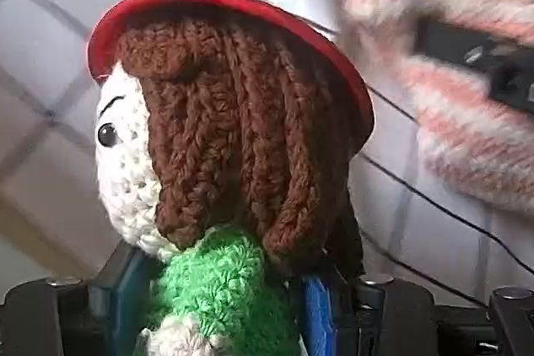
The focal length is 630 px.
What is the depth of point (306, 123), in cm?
11.3
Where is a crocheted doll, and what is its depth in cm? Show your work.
Position in the image: (234, 119)
Endpoints: (108, 215), (348, 194)
Size in the image = √((348 − 108)² + (215 − 194)²) = 241 px
True size ≈ 4.4 cm
Distance from the camera = focal length × true size ÷ size in the image = 630 × 4.4 ÷ 241 = 11.5 cm
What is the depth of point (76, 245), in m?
0.168
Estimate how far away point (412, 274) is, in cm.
22.0
